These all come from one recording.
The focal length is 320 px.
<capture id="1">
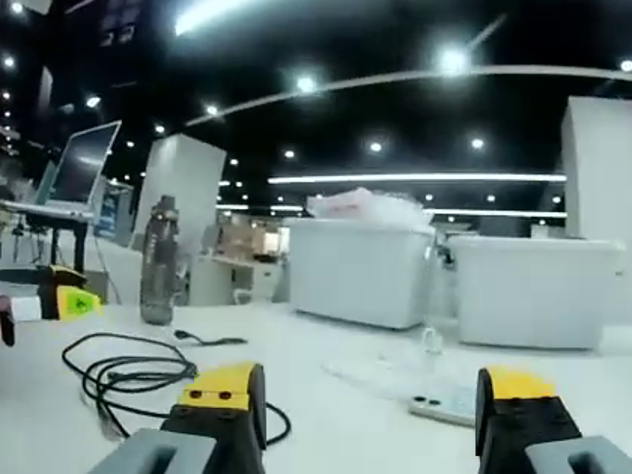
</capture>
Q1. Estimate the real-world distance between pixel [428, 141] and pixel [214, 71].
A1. 3.16 metres

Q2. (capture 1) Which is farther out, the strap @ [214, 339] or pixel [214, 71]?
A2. pixel [214, 71]

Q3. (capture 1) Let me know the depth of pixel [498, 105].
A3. 3.02 metres

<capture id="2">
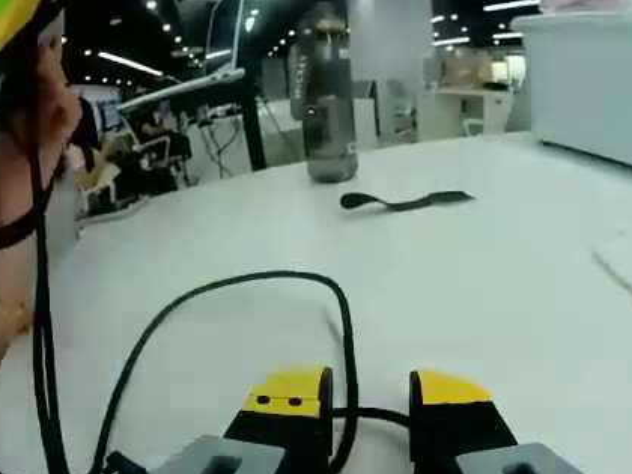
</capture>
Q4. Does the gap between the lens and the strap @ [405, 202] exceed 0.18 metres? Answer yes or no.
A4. yes

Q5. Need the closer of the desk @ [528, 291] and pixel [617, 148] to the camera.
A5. the desk @ [528, 291]

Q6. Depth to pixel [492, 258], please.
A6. 0.21 metres

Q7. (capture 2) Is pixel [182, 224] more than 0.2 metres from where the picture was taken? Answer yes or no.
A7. yes

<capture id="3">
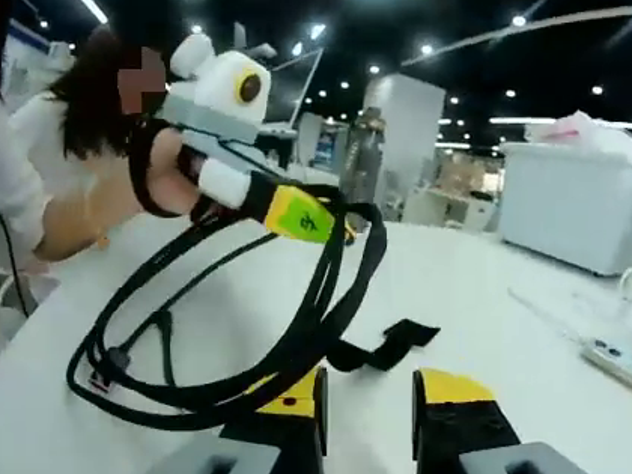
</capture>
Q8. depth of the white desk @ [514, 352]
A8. 0.21 metres

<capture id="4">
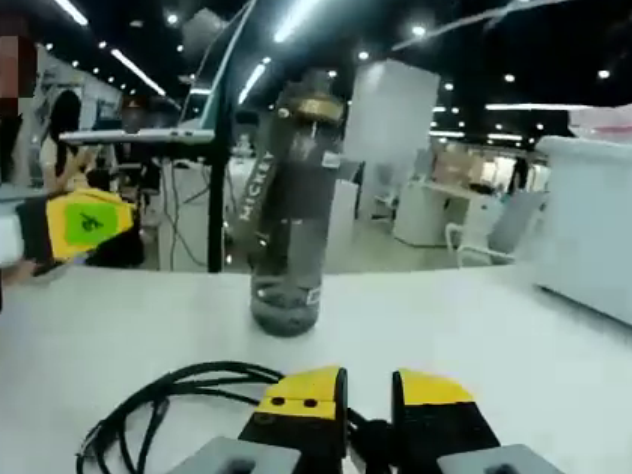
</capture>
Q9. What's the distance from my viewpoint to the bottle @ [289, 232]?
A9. 0.26 metres

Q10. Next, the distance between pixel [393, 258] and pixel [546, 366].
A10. 2.93 metres

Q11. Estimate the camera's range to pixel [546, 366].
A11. 0.25 metres

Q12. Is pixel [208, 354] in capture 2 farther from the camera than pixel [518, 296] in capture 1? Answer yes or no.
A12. no

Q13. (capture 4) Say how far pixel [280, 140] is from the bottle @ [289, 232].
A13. 0.07 metres

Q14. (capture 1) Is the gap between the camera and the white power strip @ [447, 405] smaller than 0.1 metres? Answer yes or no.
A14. no

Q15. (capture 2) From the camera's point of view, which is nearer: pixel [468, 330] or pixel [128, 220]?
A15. pixel [468, 330]

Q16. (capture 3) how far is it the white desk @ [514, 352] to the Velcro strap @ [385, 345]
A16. 0.11 metres

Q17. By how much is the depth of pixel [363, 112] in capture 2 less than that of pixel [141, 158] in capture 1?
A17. 3.06 metres

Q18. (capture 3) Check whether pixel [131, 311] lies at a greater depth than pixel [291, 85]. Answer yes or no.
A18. no

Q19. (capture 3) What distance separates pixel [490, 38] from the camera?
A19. 2.74 metres

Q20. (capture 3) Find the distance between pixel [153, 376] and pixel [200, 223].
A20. 0.12 metres

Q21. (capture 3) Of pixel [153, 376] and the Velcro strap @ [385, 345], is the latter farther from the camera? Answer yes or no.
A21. yes

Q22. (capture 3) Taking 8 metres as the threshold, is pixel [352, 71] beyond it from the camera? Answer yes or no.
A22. no

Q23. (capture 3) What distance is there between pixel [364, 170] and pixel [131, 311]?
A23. 0.47 metres

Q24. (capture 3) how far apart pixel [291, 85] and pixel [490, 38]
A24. 3.32 metres

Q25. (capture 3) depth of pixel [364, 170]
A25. 0.57 metres

